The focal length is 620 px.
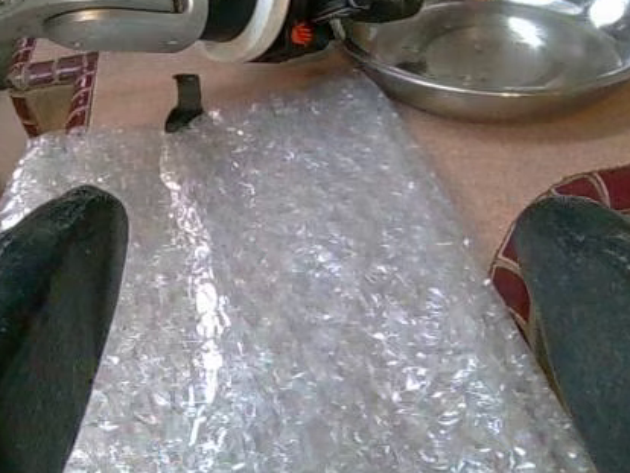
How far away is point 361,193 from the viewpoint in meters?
0.231

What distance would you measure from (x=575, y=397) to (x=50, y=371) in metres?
0.068

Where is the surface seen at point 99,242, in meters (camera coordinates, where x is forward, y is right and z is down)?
(0.084, -0.030, 0.001)

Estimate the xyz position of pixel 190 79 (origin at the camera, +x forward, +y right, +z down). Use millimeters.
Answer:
(325, -68, -86)

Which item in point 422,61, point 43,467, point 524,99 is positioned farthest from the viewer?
point 422,61

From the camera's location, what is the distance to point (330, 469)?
0.156 m

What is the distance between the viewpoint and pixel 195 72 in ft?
1.103

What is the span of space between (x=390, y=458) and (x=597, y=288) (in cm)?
9.4

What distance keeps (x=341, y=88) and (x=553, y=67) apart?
0.111 metres

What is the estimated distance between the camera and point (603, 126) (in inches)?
10.81

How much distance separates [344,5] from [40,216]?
21.0 centimetres

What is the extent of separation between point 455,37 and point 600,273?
0.283 metres

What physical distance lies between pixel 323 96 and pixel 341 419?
16.1 cm

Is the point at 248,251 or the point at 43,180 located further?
the point at 43,180

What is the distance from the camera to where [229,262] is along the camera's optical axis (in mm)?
212

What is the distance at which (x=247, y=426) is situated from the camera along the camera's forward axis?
16.7 cm

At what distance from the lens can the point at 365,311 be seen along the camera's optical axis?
0.190 m

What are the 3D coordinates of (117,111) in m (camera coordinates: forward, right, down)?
(0.317, -0.106, -0.067)

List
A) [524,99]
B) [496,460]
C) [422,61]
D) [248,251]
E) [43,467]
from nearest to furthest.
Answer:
1. [43,467]
2. [496,460]
3. [248,251]
4. [524,99]
5. [422,61]

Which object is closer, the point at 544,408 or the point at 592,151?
the point at 544,408

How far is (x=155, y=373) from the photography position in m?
0.183

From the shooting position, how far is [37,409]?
6.4 cm

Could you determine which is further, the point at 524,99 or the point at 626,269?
the point at 524,99
